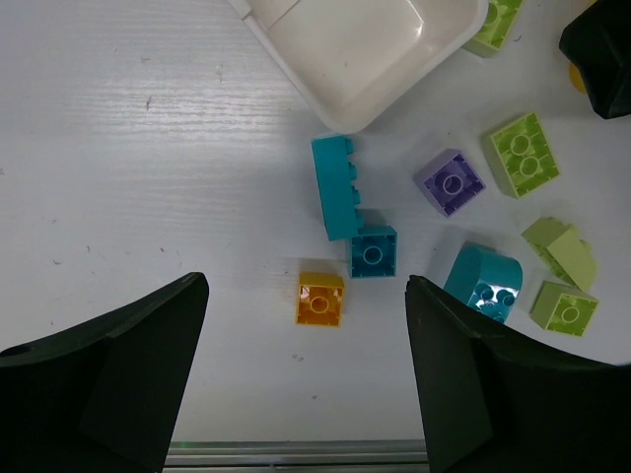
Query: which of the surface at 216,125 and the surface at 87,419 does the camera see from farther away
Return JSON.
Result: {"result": "surface at 216,125"}
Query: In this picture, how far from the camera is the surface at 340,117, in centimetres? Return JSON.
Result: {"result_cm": 22.9}
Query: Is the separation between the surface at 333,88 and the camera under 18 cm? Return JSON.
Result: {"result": false}
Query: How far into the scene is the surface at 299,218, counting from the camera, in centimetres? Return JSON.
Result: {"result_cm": 27.1}
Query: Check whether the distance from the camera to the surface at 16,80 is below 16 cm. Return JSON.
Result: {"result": false}
